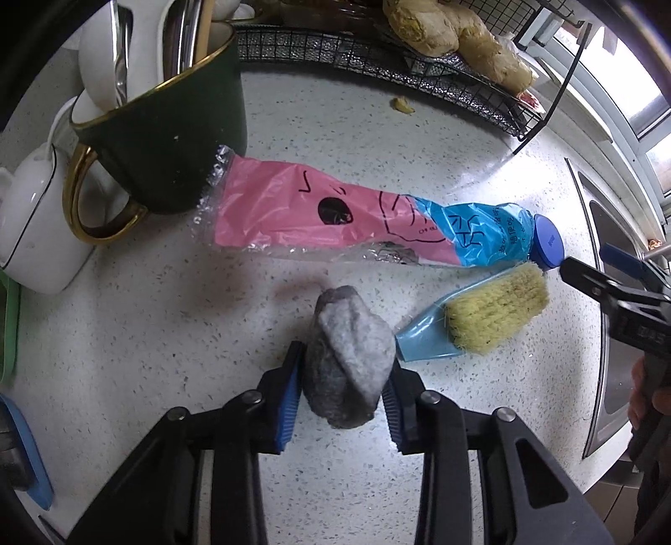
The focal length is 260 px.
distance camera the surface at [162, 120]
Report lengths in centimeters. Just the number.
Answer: 6.5
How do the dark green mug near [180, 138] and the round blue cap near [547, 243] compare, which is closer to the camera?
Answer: dark green mug
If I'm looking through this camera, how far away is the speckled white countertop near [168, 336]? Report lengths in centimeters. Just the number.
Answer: 11.5
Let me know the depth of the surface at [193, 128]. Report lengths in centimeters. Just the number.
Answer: 8.1
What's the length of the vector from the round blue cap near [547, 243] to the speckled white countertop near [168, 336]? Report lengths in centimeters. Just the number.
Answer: 27.2
